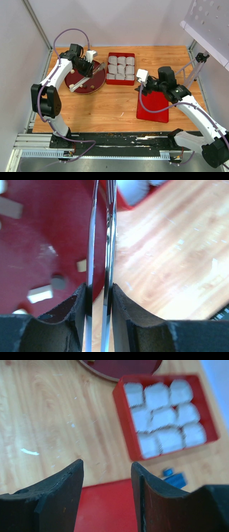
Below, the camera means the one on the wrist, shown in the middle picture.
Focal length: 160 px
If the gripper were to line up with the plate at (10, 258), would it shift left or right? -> left
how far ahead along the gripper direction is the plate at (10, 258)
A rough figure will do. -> 8 centimeters
